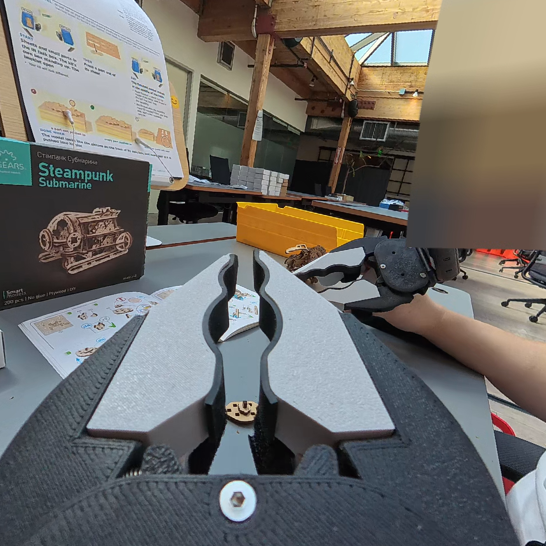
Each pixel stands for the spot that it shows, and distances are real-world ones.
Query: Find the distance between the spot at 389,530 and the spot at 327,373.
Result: 3.3 centimetres.
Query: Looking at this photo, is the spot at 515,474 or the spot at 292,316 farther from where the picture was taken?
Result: The spot at 515,474.
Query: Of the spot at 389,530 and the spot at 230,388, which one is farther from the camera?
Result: The spot at 230,388.
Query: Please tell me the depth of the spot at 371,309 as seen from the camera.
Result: 35.7 centimetres.
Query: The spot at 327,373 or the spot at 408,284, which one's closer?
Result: The spot at 327,373.
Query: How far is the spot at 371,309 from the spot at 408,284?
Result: 4.9 centimetres.
